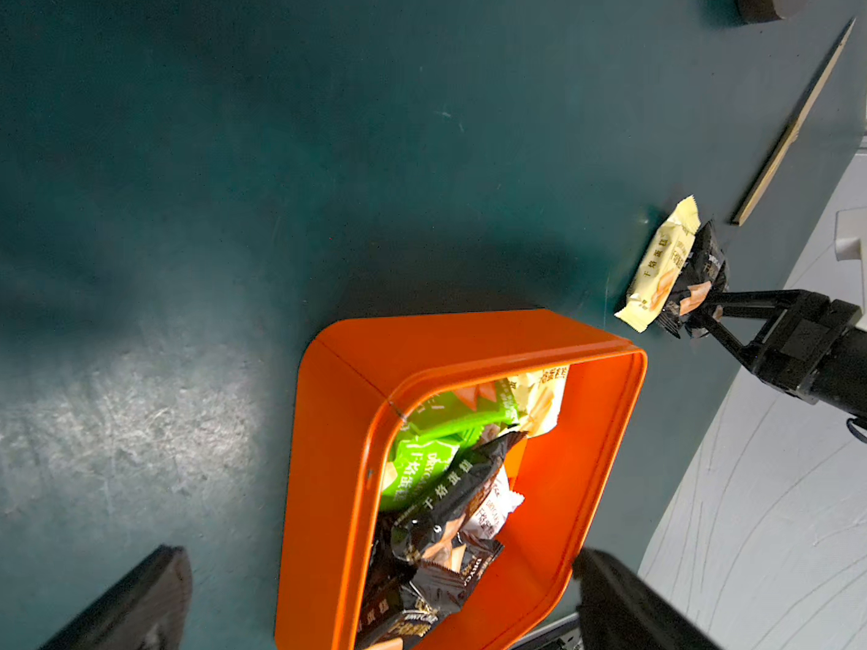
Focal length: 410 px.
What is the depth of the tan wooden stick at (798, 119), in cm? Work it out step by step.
True size ≈ 21.6 cm
Endpoints: (736, 225), (850, 33)
Size in the image = √((850 - 736)² + (225 - 33)²) = 223 px
Depth = focal length × true size / size in the image = 410 × 21.6 / 223 = 39.7 cm
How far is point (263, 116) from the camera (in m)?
0.13
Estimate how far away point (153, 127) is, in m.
0.11
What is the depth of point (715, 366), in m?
0.52
